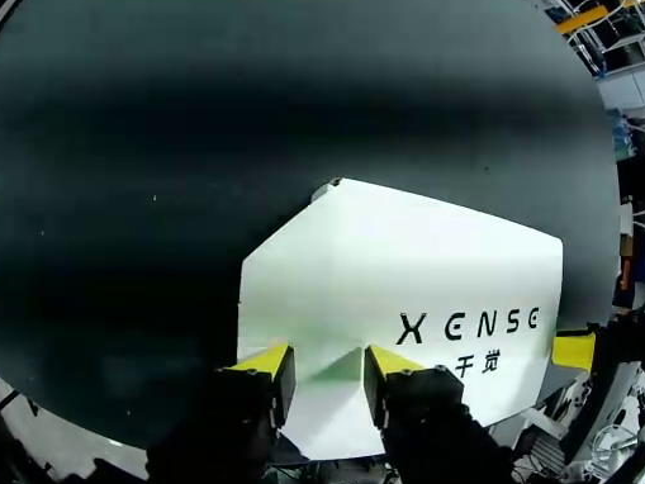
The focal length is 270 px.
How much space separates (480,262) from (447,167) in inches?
3.07

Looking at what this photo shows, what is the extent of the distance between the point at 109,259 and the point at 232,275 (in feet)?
0.259

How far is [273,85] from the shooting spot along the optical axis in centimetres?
13.9

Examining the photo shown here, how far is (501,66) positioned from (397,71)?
14.6 centimetres

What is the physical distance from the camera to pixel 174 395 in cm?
13.0

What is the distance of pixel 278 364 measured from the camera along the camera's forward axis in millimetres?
86

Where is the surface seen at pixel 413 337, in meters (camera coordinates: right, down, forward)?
(0.042, 0.044, 0.113)

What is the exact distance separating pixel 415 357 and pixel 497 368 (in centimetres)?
6.8

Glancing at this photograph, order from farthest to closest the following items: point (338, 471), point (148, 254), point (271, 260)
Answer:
point (338, 471)
point (148, 254)
point (271, 260)

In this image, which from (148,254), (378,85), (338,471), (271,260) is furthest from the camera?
(338,471)

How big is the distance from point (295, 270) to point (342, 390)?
2.35 inches

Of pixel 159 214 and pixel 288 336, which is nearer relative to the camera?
pixel 288 336

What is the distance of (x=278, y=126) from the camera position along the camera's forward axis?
141 millimetres

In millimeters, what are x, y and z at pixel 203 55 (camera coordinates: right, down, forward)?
(-77, -120, 128)

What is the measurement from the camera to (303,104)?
144mm

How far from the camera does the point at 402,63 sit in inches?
6.21

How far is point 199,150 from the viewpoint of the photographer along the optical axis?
0.132 meters

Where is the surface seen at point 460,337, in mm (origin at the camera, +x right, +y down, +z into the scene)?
(71, 49, 118)

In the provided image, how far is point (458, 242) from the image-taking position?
0.118m

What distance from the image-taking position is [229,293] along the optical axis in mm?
138

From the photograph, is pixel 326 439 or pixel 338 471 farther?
pixel 338 471

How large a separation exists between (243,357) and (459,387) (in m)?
0.084

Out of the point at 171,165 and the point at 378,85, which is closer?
the point at 171,165
